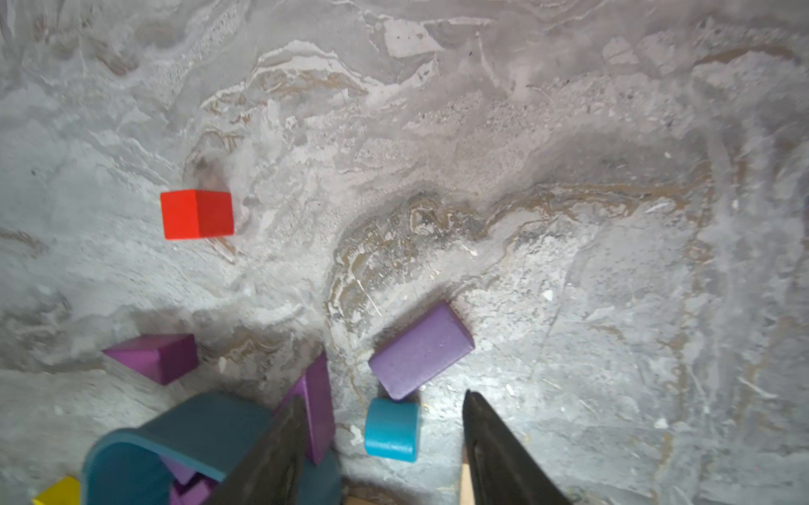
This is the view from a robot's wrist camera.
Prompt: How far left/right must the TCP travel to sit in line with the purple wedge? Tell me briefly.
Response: Something like 17.0cm left.

